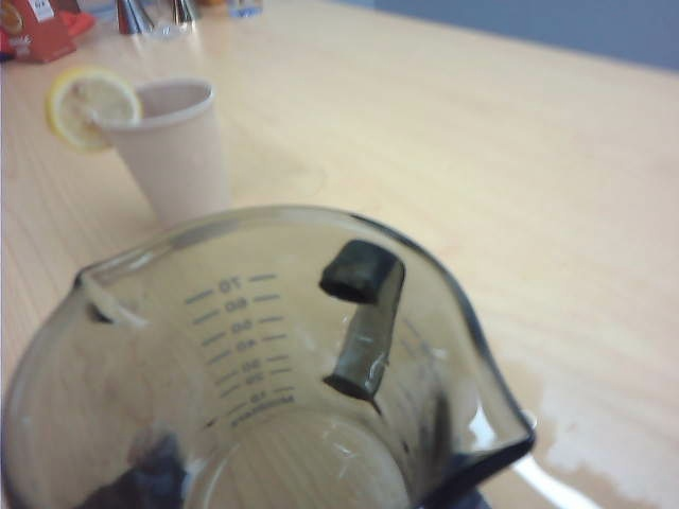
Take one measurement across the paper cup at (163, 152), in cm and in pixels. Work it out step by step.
True size ≈ 9.7 cm
Opposite edges: (145, 85), (182, 220)
Size in the image = √((182 − 145)² + (220 − 85)²) = 140 px
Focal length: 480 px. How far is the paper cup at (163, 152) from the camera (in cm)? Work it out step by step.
Distance = focal length × true size ÷ size in the image = 480 × 9.7 ÷ 140 = 33.3 cm
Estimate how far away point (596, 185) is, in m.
0.363
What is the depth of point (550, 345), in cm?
25.0
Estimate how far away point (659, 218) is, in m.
0.324
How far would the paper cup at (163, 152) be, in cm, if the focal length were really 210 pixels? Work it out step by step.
Distance = focal length × true size ÷ size in the image = 210 × 9.7 ÷ 140 = 14.5 cm
